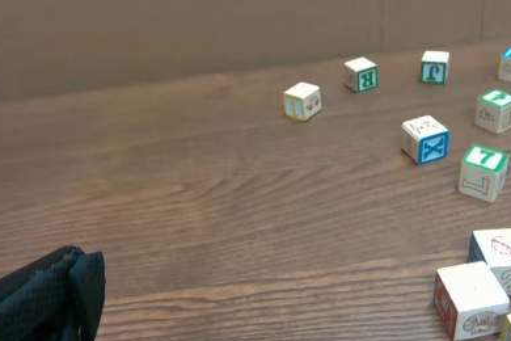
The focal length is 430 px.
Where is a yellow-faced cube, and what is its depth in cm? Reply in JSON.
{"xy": [303, 100], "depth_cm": 46.2}
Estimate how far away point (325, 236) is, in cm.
32.6
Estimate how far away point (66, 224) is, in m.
0.37
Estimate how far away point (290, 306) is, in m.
0.28
